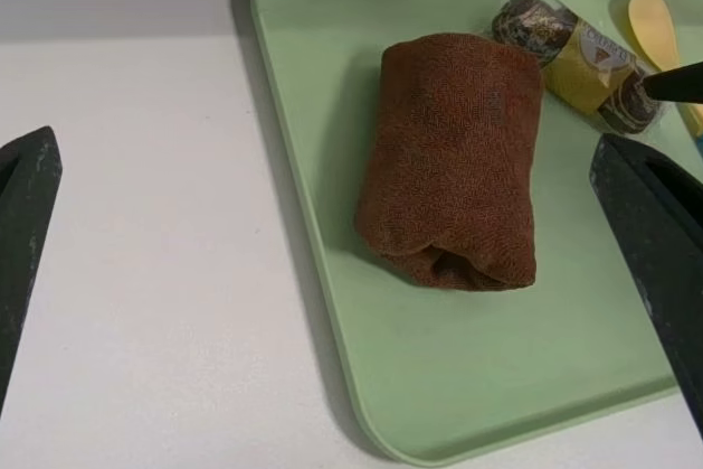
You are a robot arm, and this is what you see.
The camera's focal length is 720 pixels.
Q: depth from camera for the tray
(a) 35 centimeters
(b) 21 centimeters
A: a
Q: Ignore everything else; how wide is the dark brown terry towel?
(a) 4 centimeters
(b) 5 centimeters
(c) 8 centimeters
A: c
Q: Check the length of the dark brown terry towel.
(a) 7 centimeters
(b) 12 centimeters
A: b
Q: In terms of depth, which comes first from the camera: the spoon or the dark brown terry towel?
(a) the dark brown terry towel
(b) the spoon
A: a
